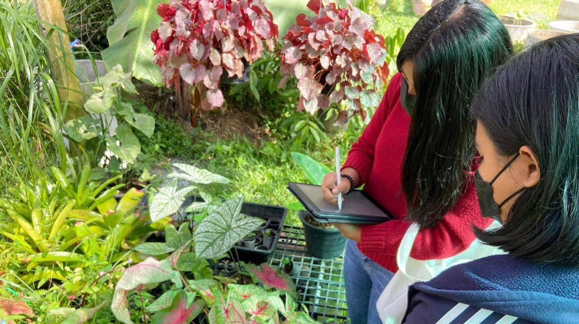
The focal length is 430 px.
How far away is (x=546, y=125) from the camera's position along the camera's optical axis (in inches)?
25.7

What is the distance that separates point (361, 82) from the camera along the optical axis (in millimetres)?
2783

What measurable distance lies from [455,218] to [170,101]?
9.18 feet

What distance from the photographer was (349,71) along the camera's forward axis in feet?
8.80

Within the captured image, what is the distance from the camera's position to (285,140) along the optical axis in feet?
11.5

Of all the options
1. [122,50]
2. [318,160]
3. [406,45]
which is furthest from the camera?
[318,160]

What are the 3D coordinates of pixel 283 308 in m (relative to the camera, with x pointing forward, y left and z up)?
(1.32, 0.02, -0.45)

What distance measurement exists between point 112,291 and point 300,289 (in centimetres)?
76

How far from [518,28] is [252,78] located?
3.22 m

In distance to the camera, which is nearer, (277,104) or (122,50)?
(122,50)

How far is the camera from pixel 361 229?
1354mm

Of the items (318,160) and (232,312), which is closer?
(232,312)

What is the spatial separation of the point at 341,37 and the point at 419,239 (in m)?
1.66

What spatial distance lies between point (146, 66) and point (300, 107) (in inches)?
38.8

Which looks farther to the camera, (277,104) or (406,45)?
(277,104)

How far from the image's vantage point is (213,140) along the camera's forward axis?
341 centimetres

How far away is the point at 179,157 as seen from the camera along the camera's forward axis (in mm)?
3256

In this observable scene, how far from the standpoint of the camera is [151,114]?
10.7ft

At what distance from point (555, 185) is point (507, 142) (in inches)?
4.2

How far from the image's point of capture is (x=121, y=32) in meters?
2.72

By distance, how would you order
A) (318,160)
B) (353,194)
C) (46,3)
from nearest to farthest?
(353,194)
(46,3)
(318,160)

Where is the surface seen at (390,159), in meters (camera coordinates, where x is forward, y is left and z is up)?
(1.36, -0.32, 0.01)

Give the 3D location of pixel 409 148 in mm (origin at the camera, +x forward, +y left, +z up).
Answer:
(1176, -327, 37)
